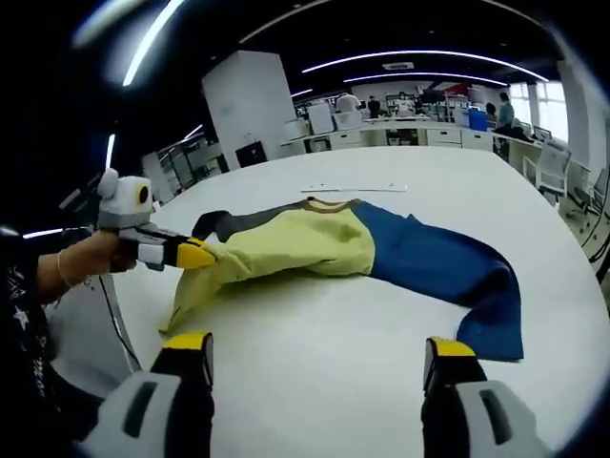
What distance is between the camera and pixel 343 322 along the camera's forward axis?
8.04 inches

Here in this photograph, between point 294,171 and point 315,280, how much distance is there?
2.170ft

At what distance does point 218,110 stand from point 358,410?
11.705 ft

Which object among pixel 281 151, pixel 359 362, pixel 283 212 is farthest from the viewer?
pixel 281 151

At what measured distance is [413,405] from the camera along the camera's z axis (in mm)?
112

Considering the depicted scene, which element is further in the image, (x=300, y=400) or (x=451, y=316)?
(x=451, y=316)

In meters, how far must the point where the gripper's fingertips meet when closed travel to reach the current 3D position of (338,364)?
0.07

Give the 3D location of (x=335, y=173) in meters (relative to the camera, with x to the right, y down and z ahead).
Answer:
(0.068, -0.245, 0.653)

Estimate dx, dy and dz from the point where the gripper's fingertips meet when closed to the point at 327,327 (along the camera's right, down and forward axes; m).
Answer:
(0.002, 0.034, 0.076)

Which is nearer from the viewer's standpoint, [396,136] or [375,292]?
[375,292]

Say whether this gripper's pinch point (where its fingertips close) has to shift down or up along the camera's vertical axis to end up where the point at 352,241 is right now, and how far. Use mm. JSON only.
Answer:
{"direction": "up", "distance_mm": 60}

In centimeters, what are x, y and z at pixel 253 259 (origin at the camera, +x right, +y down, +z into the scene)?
(-7.6, 1.7, 23.9)

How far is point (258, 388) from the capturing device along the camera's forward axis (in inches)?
6.12

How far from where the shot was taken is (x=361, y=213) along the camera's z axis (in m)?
0.37

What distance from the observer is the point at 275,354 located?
0.19 metres

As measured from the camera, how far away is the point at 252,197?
0.66 metres

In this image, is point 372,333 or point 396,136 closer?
point 372,333

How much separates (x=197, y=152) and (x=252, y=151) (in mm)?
3896

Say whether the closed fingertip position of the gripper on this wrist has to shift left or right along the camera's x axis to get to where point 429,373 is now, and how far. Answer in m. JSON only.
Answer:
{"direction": "right", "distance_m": 0.043}

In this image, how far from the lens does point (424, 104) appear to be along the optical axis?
3882 millimetres

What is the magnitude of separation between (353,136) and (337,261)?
219.8 cm

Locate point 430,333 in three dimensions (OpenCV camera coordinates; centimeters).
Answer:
(11.5, 8.8, 16.2)

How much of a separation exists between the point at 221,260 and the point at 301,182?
0.48m

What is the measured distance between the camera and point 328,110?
1.99 meters

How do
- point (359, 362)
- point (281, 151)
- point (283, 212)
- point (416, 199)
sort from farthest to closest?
1. point (281, 151)
2. point (283, 212)
3. point (416, 199)
4. point (359, 362)

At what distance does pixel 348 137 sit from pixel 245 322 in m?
2.30

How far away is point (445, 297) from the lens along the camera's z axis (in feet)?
0.62
